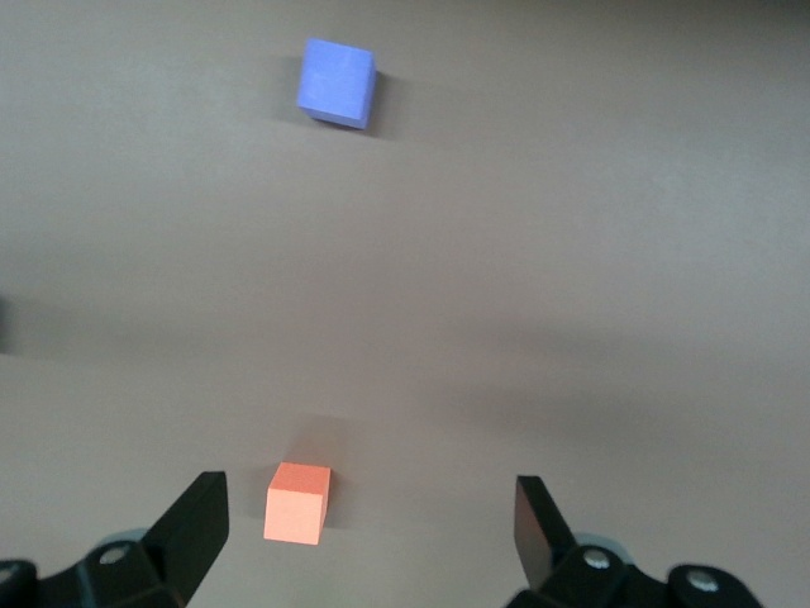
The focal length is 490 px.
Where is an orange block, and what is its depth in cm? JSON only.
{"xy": [299, 502], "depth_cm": 53.0}
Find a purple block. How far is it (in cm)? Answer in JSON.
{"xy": [337, 81], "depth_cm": 44.3}
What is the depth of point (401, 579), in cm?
61.8
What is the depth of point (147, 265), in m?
0.533
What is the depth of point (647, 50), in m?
0.493
